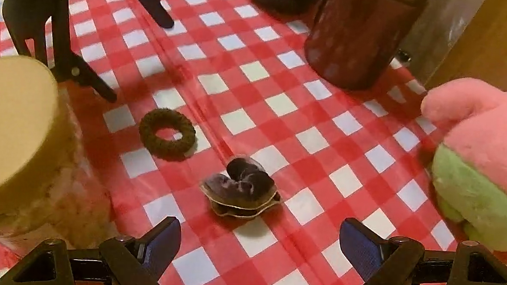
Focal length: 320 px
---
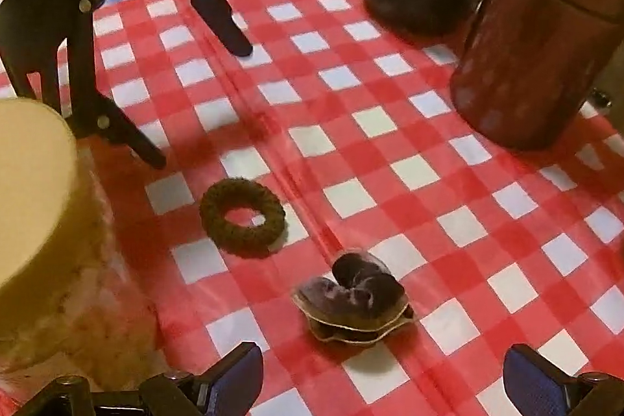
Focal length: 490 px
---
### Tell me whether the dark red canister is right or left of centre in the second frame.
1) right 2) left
1

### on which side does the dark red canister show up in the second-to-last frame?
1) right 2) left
1

